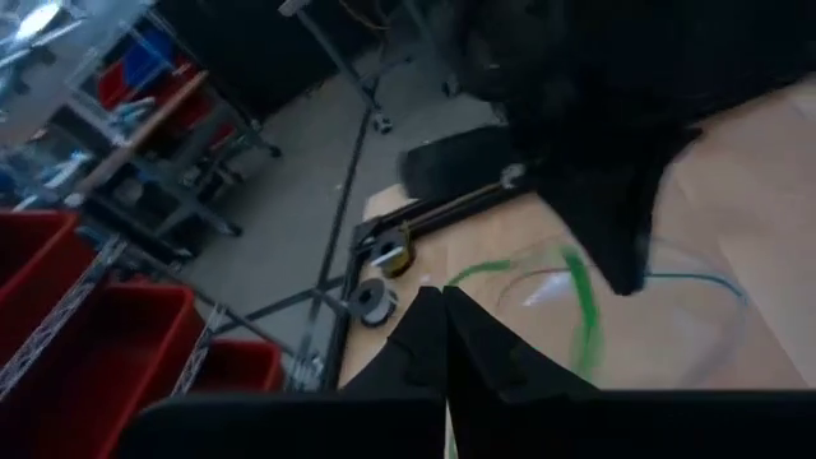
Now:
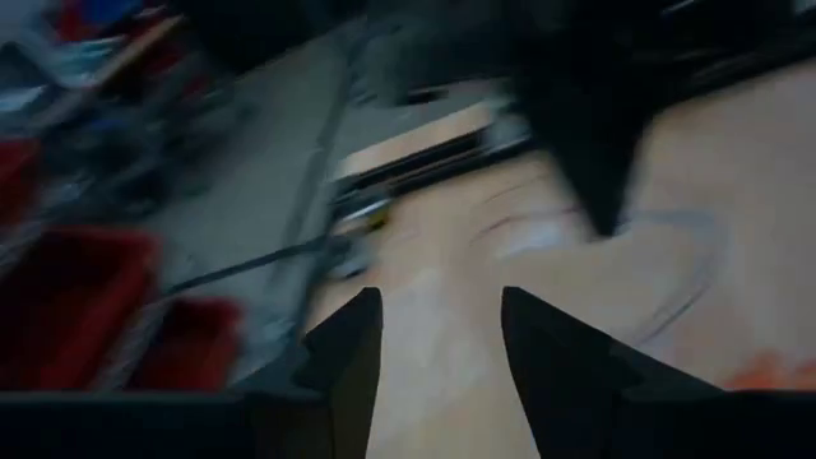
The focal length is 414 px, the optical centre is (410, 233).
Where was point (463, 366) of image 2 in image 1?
hidden
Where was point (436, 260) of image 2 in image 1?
hidden
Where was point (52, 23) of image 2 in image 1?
[96, 92]
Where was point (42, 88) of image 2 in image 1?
[86, 155]
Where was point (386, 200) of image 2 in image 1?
[404, 246]
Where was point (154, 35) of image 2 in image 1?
[184, 91]
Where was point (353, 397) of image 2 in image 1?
on the gripper
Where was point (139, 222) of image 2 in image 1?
[180, 268]
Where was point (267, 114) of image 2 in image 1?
[292, 153]
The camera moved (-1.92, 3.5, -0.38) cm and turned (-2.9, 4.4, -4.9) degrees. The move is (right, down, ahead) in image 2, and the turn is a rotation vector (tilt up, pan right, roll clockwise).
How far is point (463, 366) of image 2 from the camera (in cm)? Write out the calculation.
In image 1: hidden, so can't triangulate
Depth by eye: about 42.6 cm
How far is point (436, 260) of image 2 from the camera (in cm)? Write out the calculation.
In image 1: hidden, so can't triangulate
Depth by eye: about 54.5 cm
